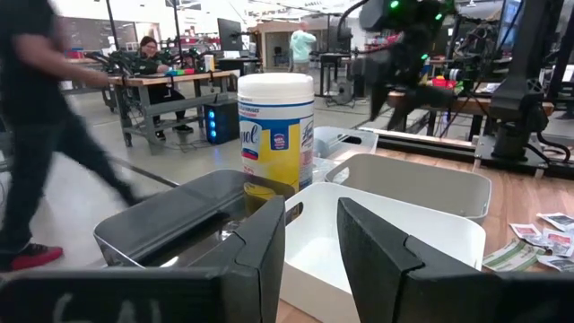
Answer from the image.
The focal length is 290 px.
1. Would the green strip at (515, 250) be cut away before the middle if you cropped the photo bit by bit from its right side?
yes
2. Would tapping the green strip at (515, 250) from the left move it closer to the middle of the image?
no
